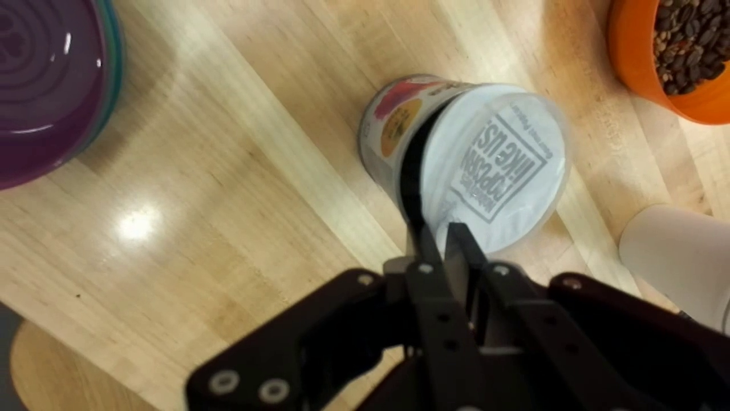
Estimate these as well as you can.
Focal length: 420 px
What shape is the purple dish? Round
What's the camera depth reading for the lid at (510,171)? 17.7 cm.
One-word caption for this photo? Canister
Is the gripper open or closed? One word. Closed
